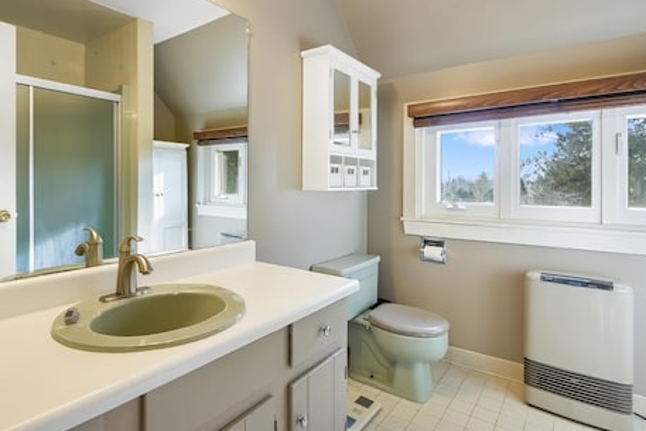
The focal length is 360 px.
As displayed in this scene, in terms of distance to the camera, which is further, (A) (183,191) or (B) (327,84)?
(B) (327,84)

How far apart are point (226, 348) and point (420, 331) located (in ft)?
4.42

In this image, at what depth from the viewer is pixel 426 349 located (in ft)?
6.42

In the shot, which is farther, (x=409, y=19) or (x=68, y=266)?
(x=409, y=19)

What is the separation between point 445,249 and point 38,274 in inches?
84.1

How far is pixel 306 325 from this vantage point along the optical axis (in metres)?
1.15

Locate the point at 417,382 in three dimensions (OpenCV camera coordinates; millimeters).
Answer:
(504, 897, 2052)

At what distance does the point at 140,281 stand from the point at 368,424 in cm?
133

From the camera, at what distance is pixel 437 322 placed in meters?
2.03

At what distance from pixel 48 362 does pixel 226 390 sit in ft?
1.27

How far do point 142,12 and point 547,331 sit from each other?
7.72 ft

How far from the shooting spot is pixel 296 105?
6.14 feet

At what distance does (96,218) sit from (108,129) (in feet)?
0.97

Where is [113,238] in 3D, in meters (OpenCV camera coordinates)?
(-0.70, 0.07, 1.17)

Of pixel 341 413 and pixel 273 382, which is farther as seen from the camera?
pixel 341 413

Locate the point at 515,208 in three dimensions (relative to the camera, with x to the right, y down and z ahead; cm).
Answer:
(114, -5, 222)

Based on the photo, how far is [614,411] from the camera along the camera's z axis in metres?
1.84

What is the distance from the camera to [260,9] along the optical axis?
1.63 metres

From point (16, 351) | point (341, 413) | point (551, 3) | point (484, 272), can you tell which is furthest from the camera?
point (484, 272)

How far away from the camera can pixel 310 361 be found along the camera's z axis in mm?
1200

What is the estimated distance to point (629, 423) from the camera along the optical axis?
71.9 inches

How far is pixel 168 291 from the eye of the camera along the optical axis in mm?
1129

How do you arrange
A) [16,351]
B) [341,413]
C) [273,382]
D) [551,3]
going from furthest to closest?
[551,3] > [341,413] > [273,382] > [16,351]
